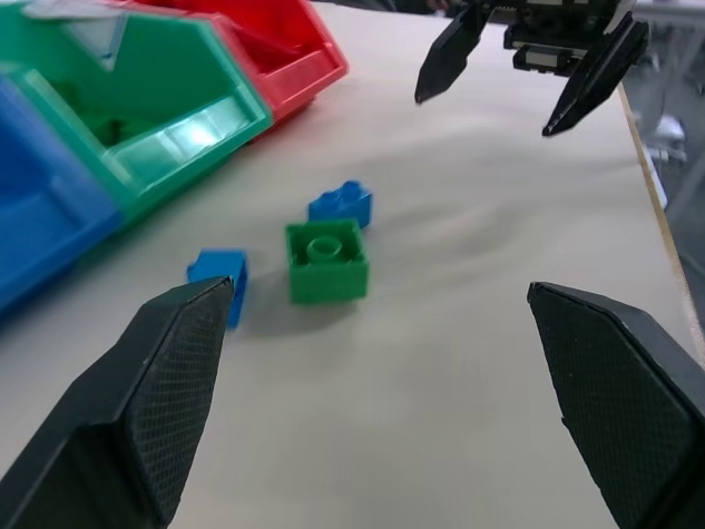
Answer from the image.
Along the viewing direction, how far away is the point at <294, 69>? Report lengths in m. roughly 0.307 m
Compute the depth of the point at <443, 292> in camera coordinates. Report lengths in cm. roughly 20.0 cm
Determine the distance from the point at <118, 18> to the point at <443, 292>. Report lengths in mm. roughly 265 mm
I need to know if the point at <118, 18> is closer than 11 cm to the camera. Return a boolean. false
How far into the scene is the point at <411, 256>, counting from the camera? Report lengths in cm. roughly 21.9 cm
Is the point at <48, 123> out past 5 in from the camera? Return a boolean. true
